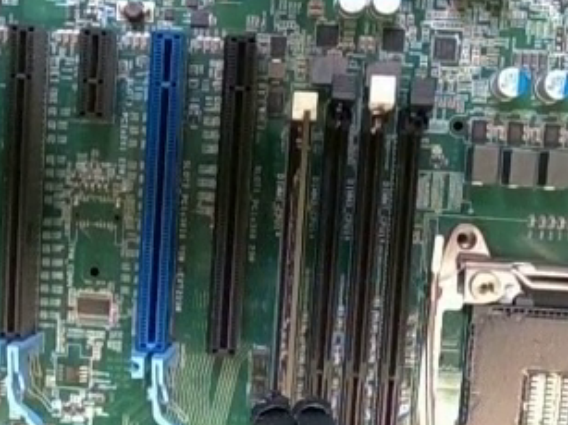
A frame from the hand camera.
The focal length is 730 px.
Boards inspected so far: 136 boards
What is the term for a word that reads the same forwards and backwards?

Such a word is called a palindrome.

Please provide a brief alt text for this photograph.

A close-up view from above of a green circuit board with long parallel slots and a metal-framed socket at the lower right.

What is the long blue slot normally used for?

It is normally used to connect an expansion card, such as a graphics card, to a computer.

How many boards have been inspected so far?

136 boards

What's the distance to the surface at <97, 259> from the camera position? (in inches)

Around 8.3 inches

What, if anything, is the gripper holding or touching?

Dark rounded tips are visible at the bottom edge in front of the slots, but it cannot be determined whether they are holding or touching anything.

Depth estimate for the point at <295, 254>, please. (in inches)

Around 8.3 inches

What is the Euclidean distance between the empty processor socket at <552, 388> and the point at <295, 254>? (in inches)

Around 3.3 inches

